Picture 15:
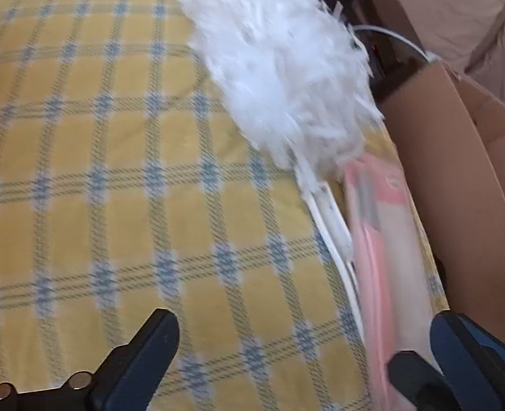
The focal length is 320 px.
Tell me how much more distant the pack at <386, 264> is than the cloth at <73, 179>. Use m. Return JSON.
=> {"value_m": 0.029}
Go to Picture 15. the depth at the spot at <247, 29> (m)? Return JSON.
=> {"value_m": 0.140}
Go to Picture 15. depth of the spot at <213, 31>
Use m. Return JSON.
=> {"value_m": 0.152}
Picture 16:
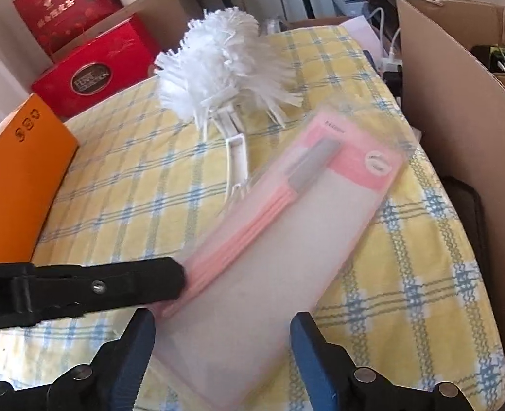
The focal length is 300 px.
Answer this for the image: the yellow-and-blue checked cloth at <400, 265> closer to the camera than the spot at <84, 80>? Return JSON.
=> {"value": true}
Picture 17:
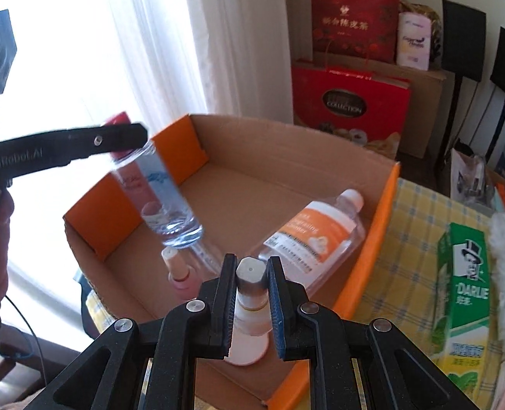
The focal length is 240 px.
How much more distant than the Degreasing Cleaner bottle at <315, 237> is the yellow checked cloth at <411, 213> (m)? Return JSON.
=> {"value_m": 0.052}
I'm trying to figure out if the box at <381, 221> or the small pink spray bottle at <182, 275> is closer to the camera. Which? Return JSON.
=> {"value": "box"}
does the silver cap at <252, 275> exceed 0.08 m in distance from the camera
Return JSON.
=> {"value": true}
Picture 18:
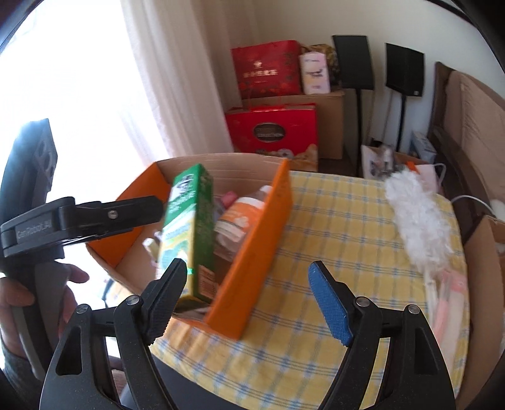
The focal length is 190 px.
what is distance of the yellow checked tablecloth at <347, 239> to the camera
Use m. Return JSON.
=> {"value_m": 0.256}
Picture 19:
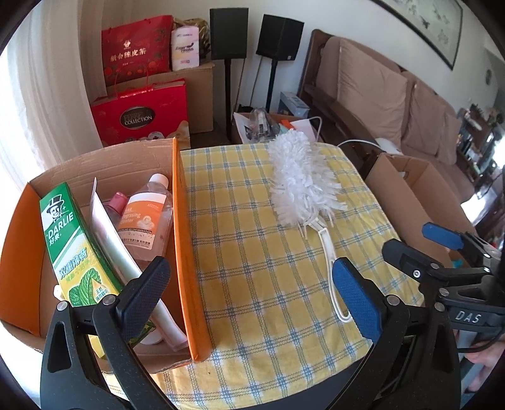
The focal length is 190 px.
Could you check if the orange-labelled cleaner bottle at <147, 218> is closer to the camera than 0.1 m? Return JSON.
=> {"value": false}
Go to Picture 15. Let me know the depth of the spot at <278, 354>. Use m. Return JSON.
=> {"value_m": 0.141}
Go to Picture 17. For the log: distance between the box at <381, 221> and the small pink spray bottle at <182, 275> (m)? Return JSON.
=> {"value_m": 0.172}
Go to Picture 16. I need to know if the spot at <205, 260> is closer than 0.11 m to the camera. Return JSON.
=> {"value": false}
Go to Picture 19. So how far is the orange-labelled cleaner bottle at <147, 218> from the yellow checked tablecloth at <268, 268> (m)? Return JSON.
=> {"value_m": 0.156}
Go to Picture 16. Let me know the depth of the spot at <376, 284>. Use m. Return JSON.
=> {"value_m": 0.129}
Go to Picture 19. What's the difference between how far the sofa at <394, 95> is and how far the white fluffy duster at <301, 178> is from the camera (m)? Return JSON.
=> {"value_m": 0.495}
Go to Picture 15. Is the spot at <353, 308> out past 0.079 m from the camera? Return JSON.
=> {"value": true}
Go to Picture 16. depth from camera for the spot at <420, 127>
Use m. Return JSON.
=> {"value_m": 0.244}
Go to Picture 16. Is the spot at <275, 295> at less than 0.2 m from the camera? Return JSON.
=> {"value": true}
